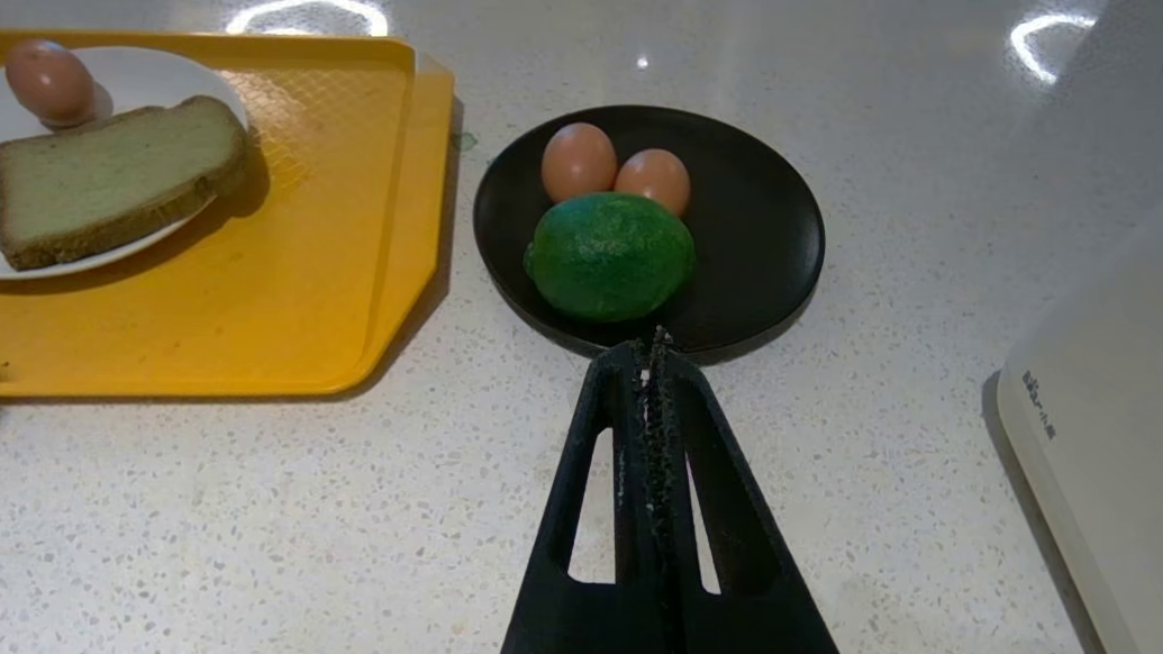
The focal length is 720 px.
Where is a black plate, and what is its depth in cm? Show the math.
Location: (752, 217)
Endpoints: (474, 225), (822, 232)
Apparent size = √((822 − 474)² + (232 − 225)²) = 348 px
Physical size ≈ 19.9 cm
Distance from the camera = focal length × physical size / apparent size = 720 × 19.9 / 348 = 41.2 cm
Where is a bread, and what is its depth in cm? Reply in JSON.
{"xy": [112, 178], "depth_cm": 40.2}
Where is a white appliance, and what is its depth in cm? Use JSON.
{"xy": [1146, 374], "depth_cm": 27.3}
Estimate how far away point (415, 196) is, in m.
0.401
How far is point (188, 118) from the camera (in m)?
0.425
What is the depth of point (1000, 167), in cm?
48.3
